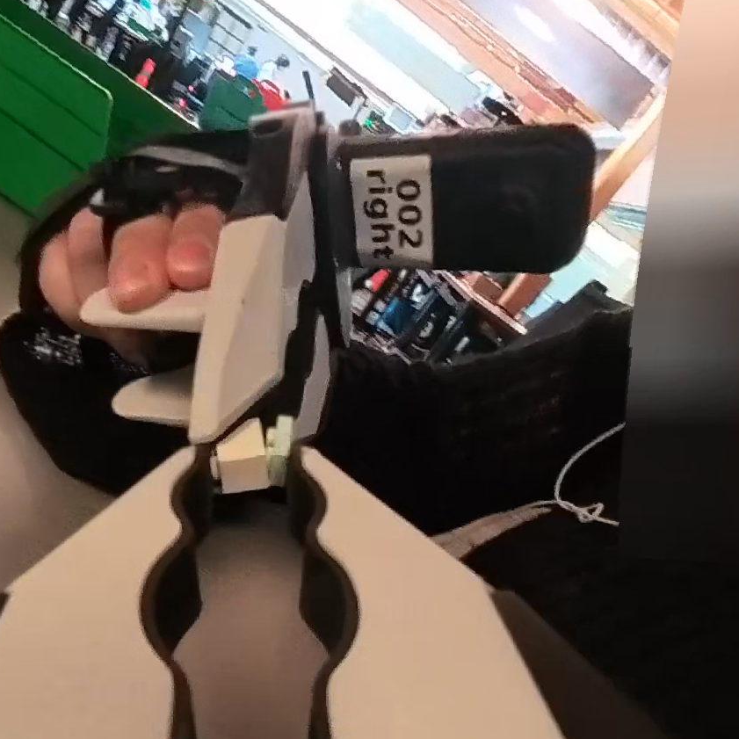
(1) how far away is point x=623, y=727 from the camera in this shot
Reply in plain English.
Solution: Point x=623, y=727 sits 0.08 m from the camera.
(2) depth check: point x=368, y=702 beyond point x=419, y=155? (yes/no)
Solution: no
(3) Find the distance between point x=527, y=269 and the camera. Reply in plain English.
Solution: Measured from the camera, point x=527, y=269 is 0.27 m away.
